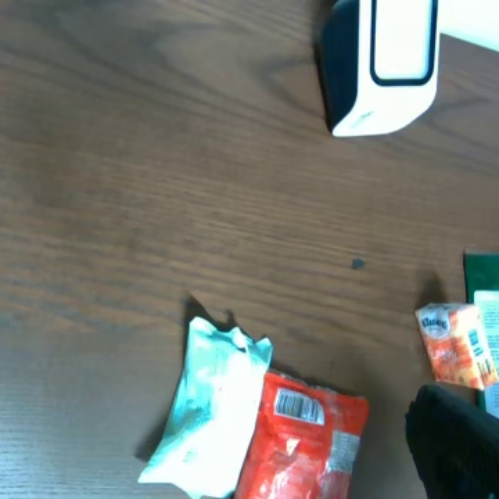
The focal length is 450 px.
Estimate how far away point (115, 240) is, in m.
0.364
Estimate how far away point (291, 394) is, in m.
0.368
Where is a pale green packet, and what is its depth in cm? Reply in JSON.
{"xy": [197, 458], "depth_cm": 33.6}
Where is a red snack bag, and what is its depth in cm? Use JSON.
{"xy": [312, 417], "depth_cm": 36.5}
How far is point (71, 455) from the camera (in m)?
0.333
